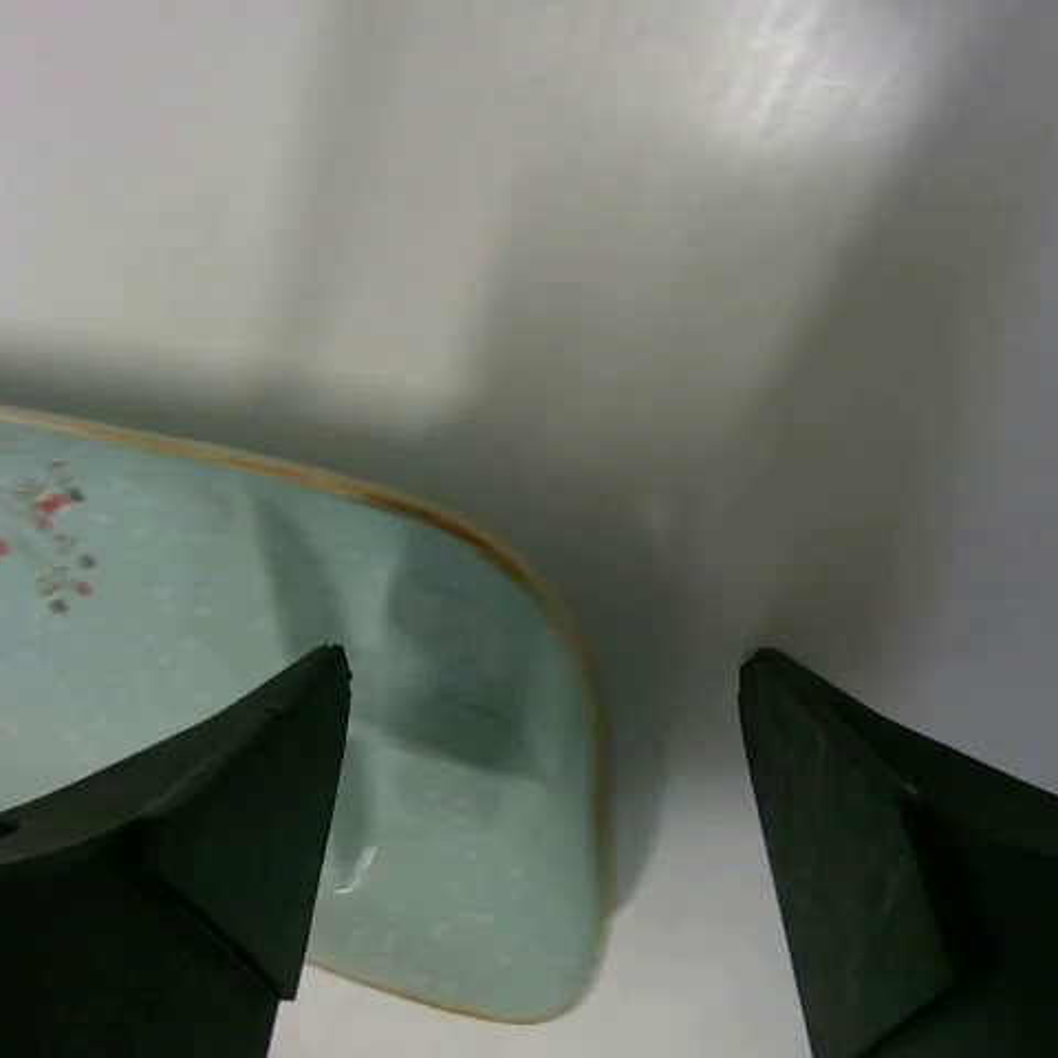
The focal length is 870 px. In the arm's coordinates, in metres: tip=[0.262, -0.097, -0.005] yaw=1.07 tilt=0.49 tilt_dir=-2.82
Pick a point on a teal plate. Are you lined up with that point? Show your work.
Teal plate: at (65, 589)
Spot straight below the gripper: (557, 648)
Error right in the picture ≈ -0.121 m
Error up in the picture ≈ -0.016 m (measured parallel to the ground, though from here the point appears above the landing spot)
Picture right, in the arm's axes = (cos(yaw), sin(yaw)) = (cos(1.07), sin(1.07)) = (0.480, 0.877)
Picture up, in the arm's axes = (-sin(yaw), cos(yaw)) = (-0.877, 0.480)
Move = error right × picture right + error up × picture up = -0.121 × (0.480, 0.877) + (-0.016) × (-0.877, 0.480) = (-0.044, -0.114) m
Target = tip + move = (0.262, -0.097) + (-0.044, -0.114) = (0.218, -0.211) m
Distance to move = √((-0.044)² + (-0.114)²) = 0.122 m
Lined up (within 0.02 m)? 0.122 ≥ 0.02, so no
